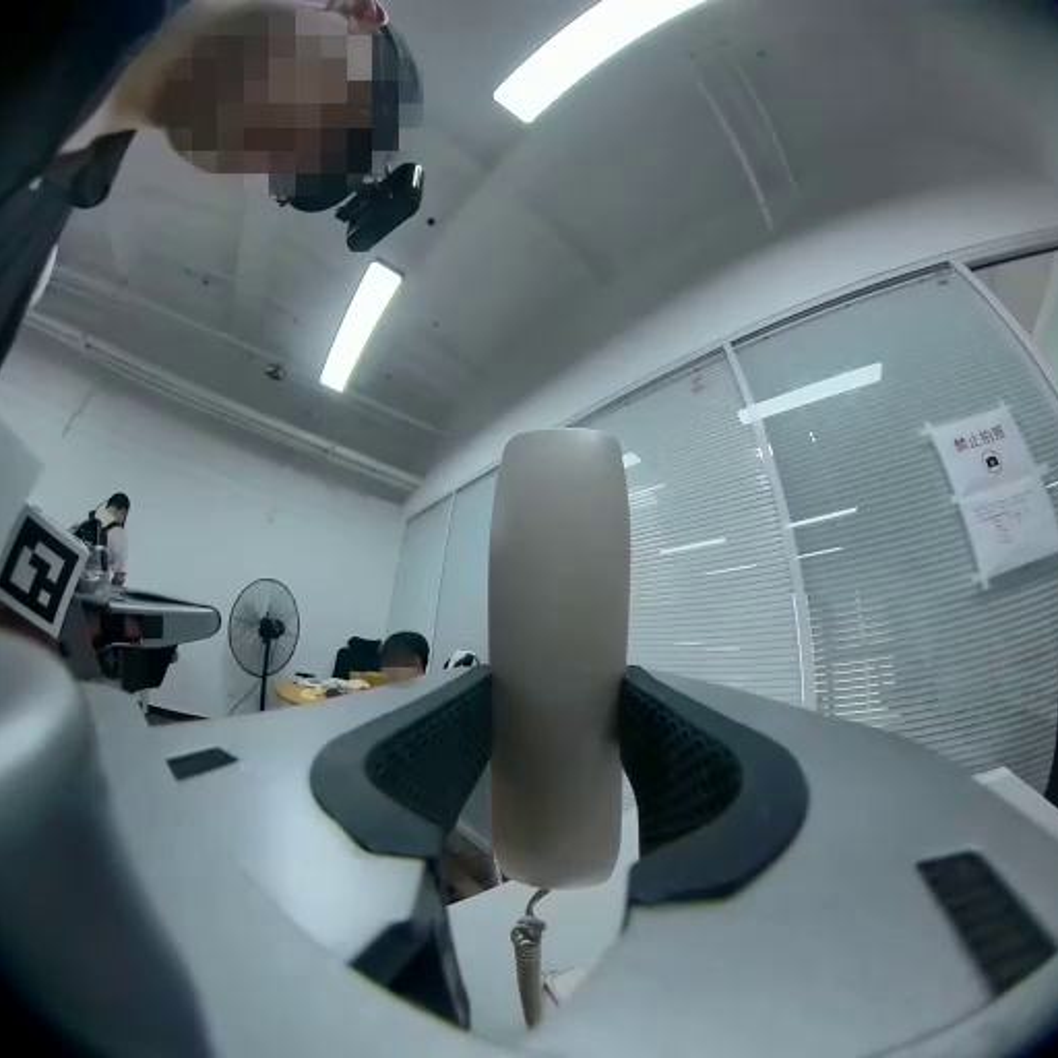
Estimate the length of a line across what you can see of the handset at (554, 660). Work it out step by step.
Actual size ≈ 4.4 cm
Opposite edges: (488, 660), (625, 660)
Apparent size = 625 - 488 = 137 px
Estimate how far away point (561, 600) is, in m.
0.09
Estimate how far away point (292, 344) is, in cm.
219.9
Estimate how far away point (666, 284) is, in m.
1.47
